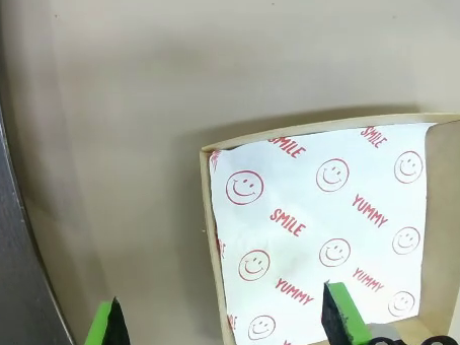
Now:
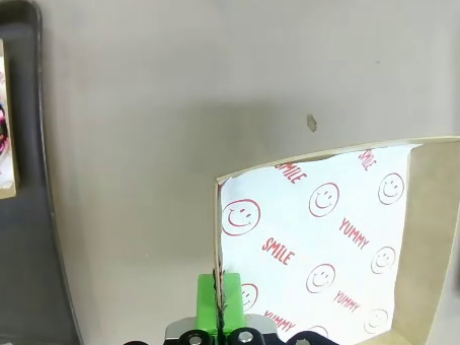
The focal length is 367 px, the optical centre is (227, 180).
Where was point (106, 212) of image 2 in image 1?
[120, 138]
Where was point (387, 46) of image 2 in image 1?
out of view
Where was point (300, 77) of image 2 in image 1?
out of view
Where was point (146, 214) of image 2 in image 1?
[202, 134]
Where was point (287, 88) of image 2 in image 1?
out of view
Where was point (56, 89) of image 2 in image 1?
out of view
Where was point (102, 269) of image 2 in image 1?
[121, 255]
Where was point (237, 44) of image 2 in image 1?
out of view
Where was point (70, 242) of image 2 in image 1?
[54, 207]
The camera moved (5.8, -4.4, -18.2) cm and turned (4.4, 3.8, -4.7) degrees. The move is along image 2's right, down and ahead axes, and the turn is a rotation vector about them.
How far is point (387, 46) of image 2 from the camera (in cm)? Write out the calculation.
Match in image 1: out of view, so can't triangulate
Estimated depth ~ 35.7 cm
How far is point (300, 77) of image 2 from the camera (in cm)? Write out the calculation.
Match in image 1: out of view, so can't triangulate
Estimated depth ~ 35.2 cm
